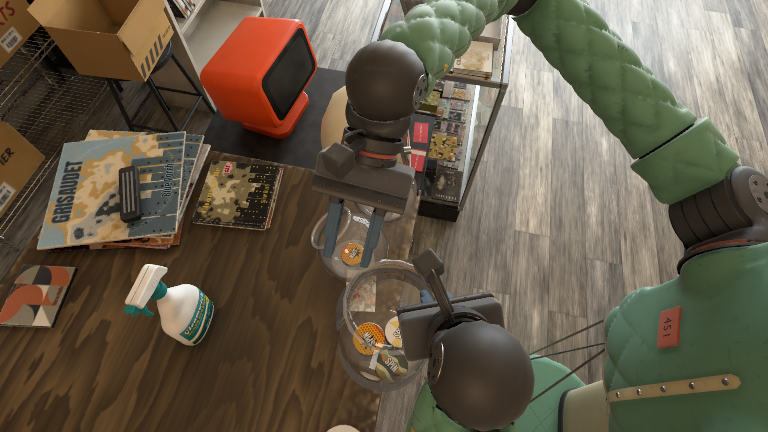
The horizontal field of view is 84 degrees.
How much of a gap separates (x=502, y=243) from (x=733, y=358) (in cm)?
162.5

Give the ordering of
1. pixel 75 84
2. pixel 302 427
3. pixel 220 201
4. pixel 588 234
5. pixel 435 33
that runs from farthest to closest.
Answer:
pixel 75 84 > pixel 588 234 > pixel 220 201 > pixel 302 427 > pixel 435 33

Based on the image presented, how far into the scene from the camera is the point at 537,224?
7.375ft

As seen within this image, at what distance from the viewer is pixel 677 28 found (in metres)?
3.05

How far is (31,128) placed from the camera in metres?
2.48

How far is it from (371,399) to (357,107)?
66.0cm

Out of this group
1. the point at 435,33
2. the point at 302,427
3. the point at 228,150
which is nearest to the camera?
the point at 435,33

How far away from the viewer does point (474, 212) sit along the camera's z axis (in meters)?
2.27

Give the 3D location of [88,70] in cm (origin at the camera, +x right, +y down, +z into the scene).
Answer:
(-126.9, -62.5, 184.5)

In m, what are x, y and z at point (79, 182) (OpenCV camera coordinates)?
(-0.770, -0.085, 1.086)

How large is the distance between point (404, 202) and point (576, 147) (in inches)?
91.71

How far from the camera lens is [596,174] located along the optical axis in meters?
2.41

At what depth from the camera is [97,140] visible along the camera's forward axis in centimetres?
115.1

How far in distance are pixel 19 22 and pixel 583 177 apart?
2929mm

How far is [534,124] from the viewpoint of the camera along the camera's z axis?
258.2cm

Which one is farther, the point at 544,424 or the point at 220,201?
the point at 544,424

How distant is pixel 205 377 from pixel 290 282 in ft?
0.87

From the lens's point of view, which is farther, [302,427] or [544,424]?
[544,424]

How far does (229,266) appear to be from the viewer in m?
1.03

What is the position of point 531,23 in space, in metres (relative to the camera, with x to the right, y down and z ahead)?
(0.267, -0.348, 0.777)

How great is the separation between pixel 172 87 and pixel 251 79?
4.966 feet

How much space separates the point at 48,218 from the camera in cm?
103.4
